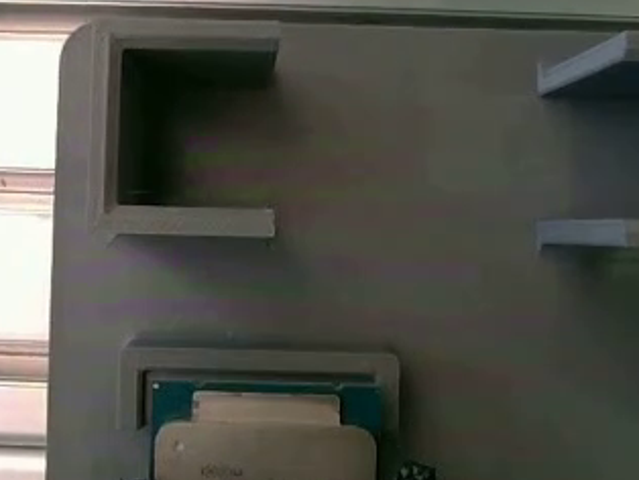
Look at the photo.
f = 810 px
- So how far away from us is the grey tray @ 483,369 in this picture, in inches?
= 7.3
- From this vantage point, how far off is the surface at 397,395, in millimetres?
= 172
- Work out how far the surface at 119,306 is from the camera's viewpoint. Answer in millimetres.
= 176
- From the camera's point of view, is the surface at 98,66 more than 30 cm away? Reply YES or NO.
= NO
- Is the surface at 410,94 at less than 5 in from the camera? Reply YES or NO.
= NO
